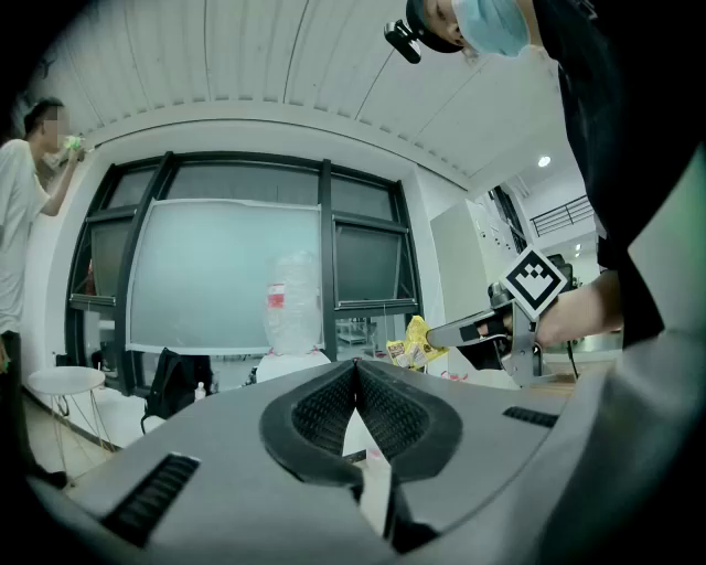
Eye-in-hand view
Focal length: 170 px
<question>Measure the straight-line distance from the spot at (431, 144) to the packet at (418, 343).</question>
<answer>111.2 in</answer>
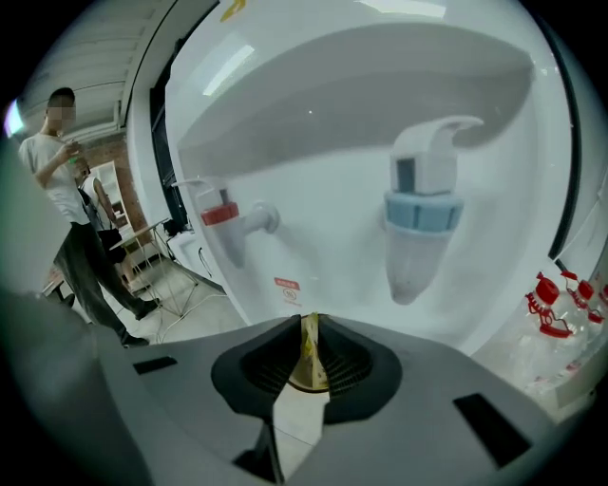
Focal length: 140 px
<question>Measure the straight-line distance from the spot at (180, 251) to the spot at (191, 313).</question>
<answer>29.4 in</answer>
